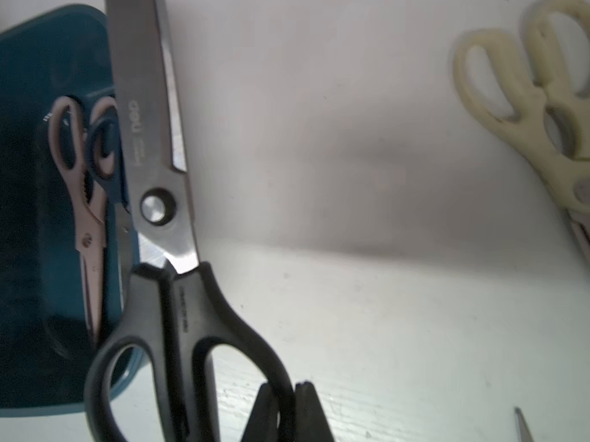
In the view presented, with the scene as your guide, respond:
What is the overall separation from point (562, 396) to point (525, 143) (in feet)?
0.467

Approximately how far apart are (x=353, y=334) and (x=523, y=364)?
0.099 m

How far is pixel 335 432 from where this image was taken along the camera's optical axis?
18.9cm

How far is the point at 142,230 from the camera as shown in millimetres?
82

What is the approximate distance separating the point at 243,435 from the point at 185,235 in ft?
0.169

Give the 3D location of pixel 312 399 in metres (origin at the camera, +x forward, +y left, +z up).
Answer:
(0.082, -0.005, -0.049)

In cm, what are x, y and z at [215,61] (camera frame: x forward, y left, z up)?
(23.4, 6.4, 11.9)

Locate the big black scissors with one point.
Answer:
(160,209)

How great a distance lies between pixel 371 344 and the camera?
0.192 meters

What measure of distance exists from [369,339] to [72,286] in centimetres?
24.2

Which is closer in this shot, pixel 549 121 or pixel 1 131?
pixel 549 121

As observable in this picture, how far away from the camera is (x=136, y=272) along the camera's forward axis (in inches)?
3.19

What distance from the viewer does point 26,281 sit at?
0.224 m

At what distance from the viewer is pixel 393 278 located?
194 millimetres

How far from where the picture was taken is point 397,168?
202mm

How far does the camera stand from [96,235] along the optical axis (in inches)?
8.70

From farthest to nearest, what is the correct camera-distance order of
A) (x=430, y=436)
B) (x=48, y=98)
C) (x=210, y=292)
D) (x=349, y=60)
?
(x=48, y=98)
(x=349, y=60)
(x=430, y=436)
(x=210, y=292)

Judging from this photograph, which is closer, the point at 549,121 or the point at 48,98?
the point at 549,121
